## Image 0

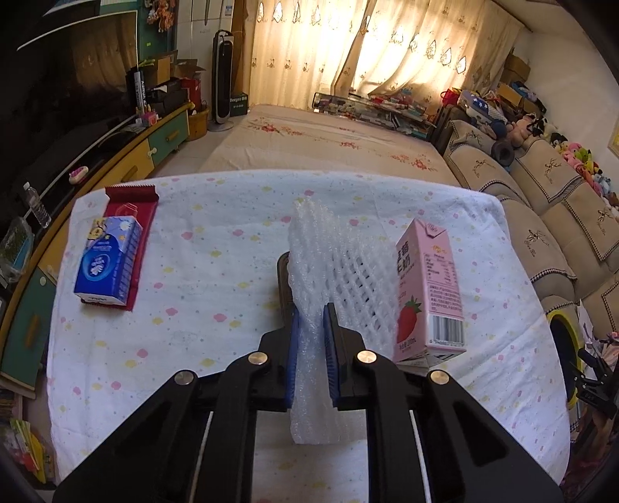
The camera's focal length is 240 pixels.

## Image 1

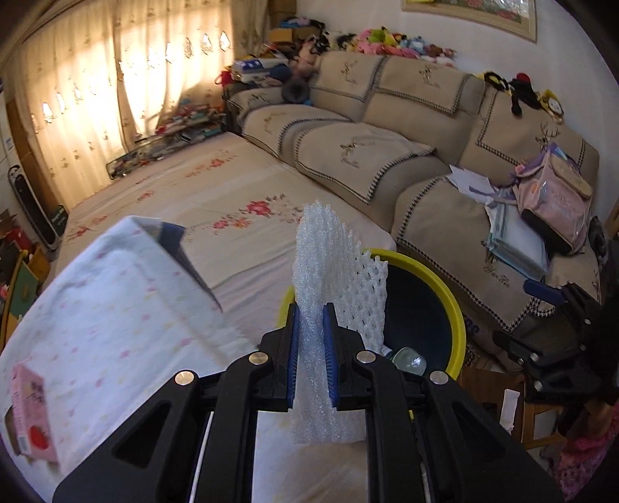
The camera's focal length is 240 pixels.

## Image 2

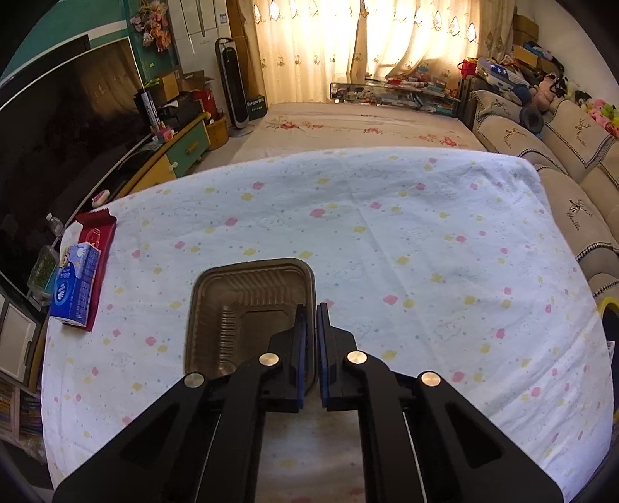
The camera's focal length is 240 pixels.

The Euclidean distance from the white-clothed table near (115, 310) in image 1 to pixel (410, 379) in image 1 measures 29.7 centimeters.
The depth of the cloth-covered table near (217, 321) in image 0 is 16.3 centimeters.
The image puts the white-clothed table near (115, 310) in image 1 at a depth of 20.9 centimeters.
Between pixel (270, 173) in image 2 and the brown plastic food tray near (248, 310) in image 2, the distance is 12.0 centimeters.
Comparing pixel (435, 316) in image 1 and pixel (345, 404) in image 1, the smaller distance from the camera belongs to pixel (345, 404) in image 1.
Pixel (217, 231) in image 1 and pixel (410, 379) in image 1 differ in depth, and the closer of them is pixel (410, 379) in image 1.
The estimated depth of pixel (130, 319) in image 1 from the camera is 20.5 centimeters.
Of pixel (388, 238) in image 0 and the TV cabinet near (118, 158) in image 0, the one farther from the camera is the TV cabinet near (118, 158) in image 0.
